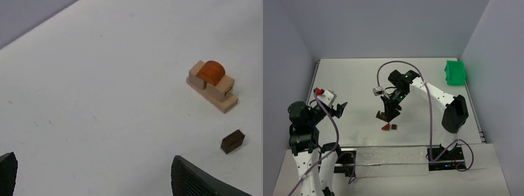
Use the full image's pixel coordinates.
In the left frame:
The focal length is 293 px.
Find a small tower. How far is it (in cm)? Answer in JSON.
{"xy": [212, 83], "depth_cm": 45.1}
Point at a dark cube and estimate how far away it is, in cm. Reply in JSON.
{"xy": [232, 142], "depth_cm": 42.3}
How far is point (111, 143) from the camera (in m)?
0.50
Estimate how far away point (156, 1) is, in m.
0.65
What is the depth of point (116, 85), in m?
0.56
